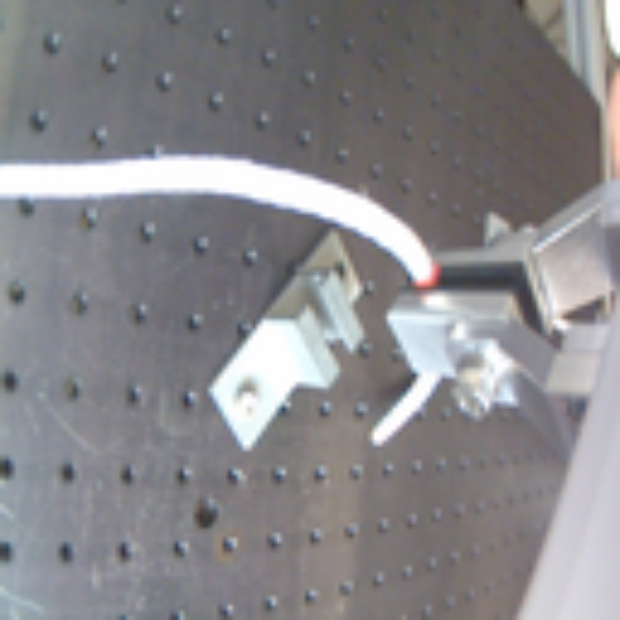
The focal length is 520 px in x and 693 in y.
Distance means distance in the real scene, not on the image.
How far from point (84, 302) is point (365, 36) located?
19.2 cm

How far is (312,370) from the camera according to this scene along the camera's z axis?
22.7cm

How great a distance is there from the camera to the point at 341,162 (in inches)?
10.75

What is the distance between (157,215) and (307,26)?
0.376 feet

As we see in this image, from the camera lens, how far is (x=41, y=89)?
0.585 ft

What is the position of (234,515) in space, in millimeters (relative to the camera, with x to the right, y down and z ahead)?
(-33, 70, 230)

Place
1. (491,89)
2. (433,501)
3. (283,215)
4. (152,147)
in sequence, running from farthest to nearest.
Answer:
(491,89) > (433,501) > (283,215) > (152,147)

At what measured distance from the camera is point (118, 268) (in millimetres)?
199

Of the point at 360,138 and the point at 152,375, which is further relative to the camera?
the point at 360,138

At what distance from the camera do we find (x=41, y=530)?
0.584 feet

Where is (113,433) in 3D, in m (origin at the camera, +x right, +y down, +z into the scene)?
(-0.078, 0.036, 0.197)

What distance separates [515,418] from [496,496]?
48 millimetres

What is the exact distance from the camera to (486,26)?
360 mm

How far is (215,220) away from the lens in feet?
0.74

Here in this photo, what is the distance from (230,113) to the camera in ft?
0.75

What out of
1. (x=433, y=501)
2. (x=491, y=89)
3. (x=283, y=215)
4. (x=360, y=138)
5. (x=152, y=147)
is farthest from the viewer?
(x=491, y=89)

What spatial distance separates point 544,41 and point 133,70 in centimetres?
38.4

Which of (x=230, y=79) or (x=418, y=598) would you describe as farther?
(x=418, y=598)

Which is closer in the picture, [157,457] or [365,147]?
[157,457]

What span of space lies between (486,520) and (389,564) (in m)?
0.10

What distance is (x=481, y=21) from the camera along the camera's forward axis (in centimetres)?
35.6

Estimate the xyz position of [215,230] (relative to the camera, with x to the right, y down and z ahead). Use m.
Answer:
(-0.041, -0.028, 0.226)

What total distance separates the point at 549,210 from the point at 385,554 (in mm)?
270
